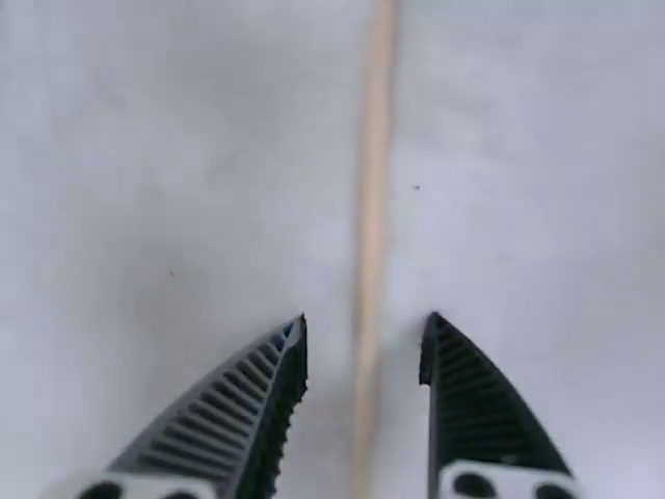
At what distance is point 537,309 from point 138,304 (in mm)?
111

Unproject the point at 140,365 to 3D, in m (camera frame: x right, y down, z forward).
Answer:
(-0.058, 0.034, 0.141)

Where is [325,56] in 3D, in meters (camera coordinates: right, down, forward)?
(-0.002, -0.045, 0.108)

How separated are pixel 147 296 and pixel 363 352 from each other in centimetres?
6.4

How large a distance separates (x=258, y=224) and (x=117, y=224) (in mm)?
38

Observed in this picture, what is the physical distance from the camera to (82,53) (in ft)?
0.36

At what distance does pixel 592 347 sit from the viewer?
5.17 inches

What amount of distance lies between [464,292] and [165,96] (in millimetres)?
91

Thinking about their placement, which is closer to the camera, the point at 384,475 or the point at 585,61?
the point at 585,61

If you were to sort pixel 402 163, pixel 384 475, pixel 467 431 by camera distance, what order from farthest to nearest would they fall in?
pixel 384 475
pixel 402 163
pixel 467 431

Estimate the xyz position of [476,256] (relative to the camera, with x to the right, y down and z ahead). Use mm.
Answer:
(38, 1, 124)

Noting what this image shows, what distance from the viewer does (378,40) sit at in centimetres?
10.6

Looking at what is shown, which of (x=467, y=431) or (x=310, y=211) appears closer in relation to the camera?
(x=467, y=431)

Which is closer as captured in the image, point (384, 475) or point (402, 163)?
point (402, 163)

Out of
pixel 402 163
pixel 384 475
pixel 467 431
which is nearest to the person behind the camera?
pixel 467 431

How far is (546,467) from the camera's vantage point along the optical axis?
79 millimetres

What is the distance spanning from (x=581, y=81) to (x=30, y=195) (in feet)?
0.46

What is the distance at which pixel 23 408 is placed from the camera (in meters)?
0.15

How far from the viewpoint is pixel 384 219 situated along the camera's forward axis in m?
0.12

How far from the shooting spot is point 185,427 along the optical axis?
0.09 metres

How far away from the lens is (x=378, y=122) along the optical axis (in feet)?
0.37

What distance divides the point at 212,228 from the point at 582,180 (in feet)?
0.31

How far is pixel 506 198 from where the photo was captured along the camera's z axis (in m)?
0.12
